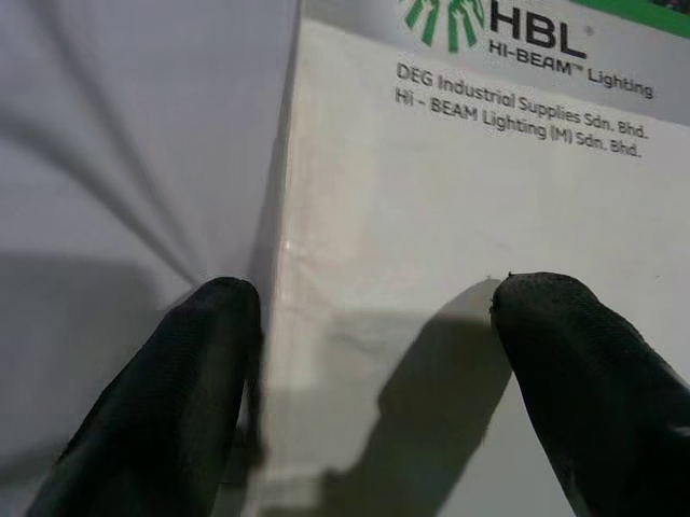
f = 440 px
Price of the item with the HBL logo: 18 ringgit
I'd like the distance from the camera to the point at (346,381). [cm] Number only.

9.5

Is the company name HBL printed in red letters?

No, the letters HBL are dark, not red.

Depth estimate for the white cover at (431,270), please. [cm] Number only.

10.4

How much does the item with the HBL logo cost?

The item with the HBL logo costs 18 ringgit.

distance the white cover at (431,270) and the point at (196,121)
[cm] Number only.

6.5

Need depth of the point at (305,465) from the camera. [cm] Number only.

9.0

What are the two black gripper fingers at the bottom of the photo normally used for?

Grasping and holding objects

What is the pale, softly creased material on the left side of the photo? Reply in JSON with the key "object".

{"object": "cloth"}

